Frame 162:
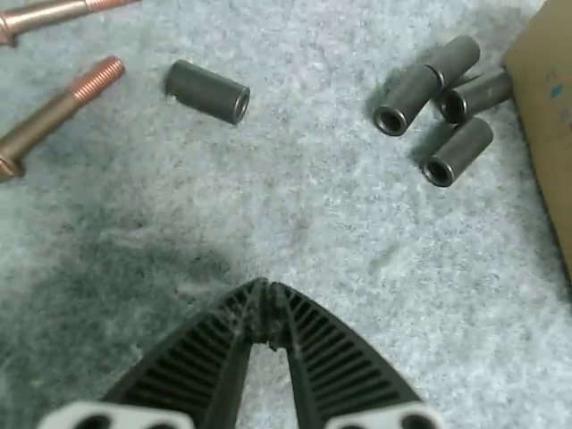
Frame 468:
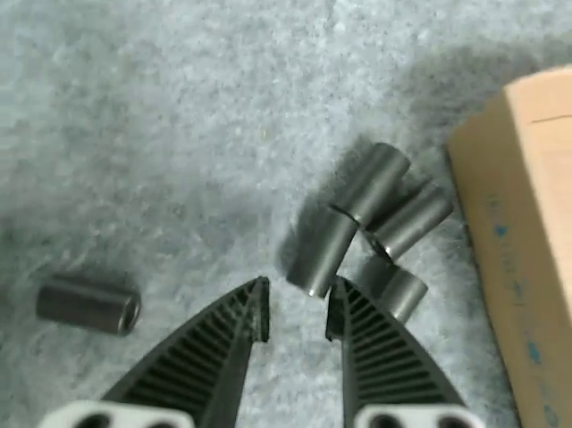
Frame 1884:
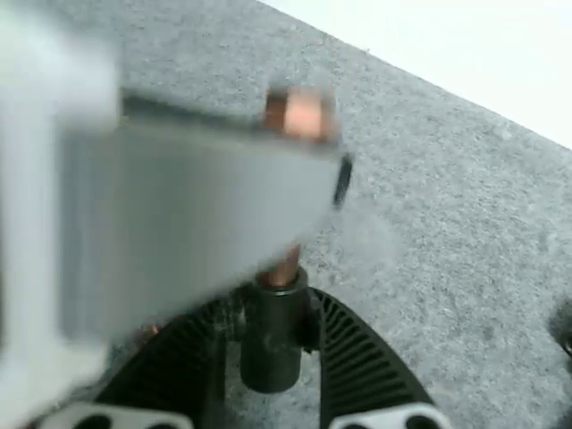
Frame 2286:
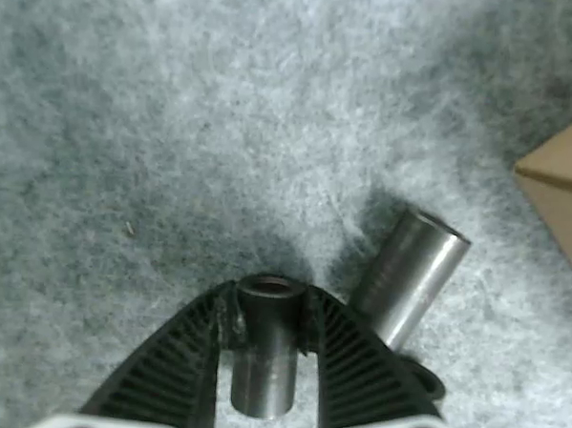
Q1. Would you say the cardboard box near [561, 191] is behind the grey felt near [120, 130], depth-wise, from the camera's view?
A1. Nope.

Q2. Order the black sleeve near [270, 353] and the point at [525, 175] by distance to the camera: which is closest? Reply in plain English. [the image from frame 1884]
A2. The black sleeve near [270, 353] is closer.

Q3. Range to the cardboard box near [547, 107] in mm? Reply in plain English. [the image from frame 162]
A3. Close to 193 mm.

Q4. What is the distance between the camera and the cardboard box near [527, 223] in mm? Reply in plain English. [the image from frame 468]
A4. Roughly 135 mm.

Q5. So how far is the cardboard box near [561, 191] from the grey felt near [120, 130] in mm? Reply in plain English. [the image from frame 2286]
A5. Close to 104 mm.

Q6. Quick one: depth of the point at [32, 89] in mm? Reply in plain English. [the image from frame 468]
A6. Depth: 181 mm.

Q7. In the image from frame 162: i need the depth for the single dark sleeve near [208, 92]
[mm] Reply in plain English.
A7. Its depth is about 176 mm.

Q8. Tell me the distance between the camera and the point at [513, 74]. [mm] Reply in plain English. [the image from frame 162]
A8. It's about 217 mm away.

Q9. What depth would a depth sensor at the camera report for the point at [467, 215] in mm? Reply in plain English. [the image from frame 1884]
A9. It's 277 mm away.

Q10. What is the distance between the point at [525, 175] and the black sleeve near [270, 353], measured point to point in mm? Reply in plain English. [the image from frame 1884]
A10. They're about 299 mm apart.

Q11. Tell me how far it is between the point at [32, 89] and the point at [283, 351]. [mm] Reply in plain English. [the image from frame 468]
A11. The distance is about 161 mm.

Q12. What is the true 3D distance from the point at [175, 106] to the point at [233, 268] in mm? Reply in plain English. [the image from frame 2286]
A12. Roughly 46 mm in a straight line.

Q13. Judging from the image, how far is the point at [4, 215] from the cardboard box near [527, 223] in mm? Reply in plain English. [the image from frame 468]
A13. Roughly 205 mm.

